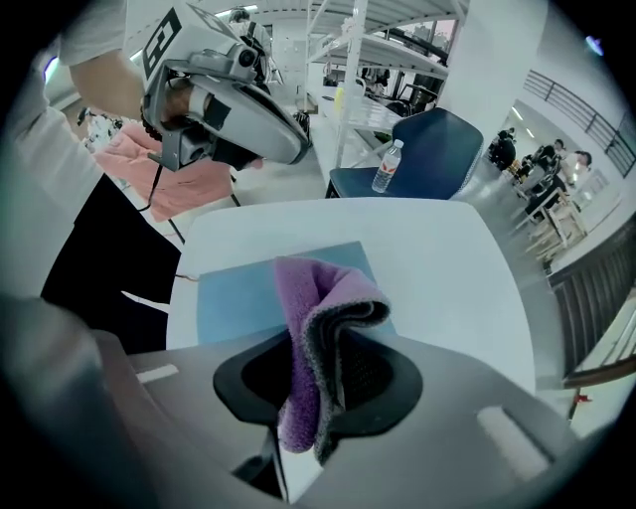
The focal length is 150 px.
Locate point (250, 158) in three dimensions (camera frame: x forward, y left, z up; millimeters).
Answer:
(138, 74, 100)

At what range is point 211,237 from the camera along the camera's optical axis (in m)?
0.191

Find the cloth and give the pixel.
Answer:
(310, 308)

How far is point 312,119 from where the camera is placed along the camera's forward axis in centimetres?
176.5

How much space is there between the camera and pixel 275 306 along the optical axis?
0.151 m

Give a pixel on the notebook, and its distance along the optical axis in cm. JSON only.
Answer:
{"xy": [234, 291], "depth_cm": 15.5}

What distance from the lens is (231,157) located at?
5.54 inches

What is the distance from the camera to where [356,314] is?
0.296ft

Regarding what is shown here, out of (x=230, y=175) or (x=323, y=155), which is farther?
(x=323, y=155)

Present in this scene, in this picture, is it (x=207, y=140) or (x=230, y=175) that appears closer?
(x=207, y=140)

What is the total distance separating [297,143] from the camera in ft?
0.315

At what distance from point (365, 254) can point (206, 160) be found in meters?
0.857

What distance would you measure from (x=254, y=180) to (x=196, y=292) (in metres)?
1.420

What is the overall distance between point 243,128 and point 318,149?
1508mm

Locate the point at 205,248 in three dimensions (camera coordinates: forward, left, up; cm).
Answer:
(18.2, 16.2, 0.4)

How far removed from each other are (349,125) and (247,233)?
737 millimetres

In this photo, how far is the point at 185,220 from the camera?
3.293 feet

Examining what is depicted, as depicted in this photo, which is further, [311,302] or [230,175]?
[230,175]

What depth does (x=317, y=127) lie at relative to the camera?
1592 mm
